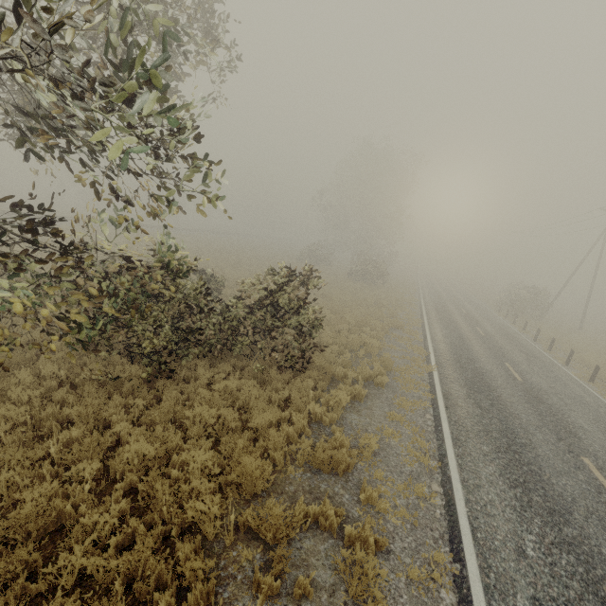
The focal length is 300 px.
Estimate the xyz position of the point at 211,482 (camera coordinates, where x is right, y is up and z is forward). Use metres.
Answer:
(-1.62, -3.18, 5.38)

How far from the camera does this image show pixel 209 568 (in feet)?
13.0

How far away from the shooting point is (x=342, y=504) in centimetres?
568

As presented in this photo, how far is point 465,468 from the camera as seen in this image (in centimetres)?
708

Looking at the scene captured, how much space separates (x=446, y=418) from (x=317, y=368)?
4.34m

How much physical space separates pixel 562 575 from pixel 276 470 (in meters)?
5.04

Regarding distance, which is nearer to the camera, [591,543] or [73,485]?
[73,485]

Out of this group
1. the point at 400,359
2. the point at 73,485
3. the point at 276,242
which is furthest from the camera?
the point at 276,242

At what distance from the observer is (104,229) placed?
20.7 feet

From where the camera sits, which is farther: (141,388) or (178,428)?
(141,388)

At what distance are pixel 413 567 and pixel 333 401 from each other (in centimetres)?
393

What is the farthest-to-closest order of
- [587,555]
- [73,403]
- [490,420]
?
1. [490,420]
2. [73,403]
3. [587,555]

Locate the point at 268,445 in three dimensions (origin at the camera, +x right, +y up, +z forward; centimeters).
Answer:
(-75, -310, 659)

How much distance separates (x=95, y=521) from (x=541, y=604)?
658 centimetres

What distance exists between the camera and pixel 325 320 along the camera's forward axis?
16.0 meters

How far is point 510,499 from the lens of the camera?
635 centimetres

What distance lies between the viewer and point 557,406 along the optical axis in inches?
443

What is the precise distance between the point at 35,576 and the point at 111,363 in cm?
519

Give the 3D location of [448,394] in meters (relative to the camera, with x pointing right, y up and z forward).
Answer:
(5.12, -3.22, 10.66)

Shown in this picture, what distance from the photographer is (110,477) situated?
5473 millimetres

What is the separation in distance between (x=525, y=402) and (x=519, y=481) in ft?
17.1

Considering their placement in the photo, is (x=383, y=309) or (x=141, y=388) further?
(x=383, y=309)
